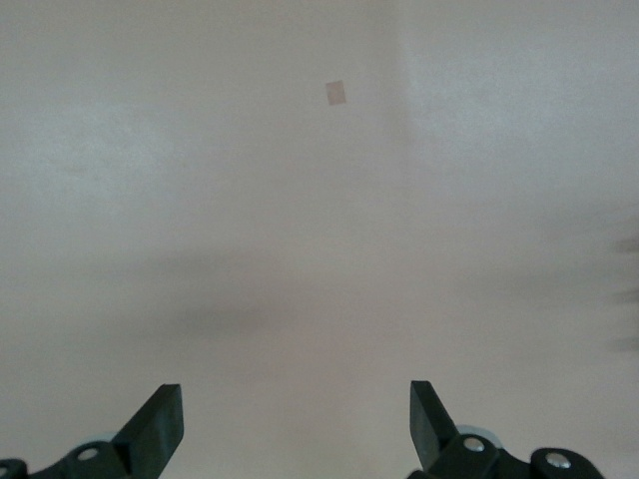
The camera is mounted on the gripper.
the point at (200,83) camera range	52.6 cm
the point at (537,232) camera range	55.1 cm
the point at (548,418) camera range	60.2 cm
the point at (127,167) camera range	54.9 cm
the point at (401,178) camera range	54.3 cm
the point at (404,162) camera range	53.9 cm
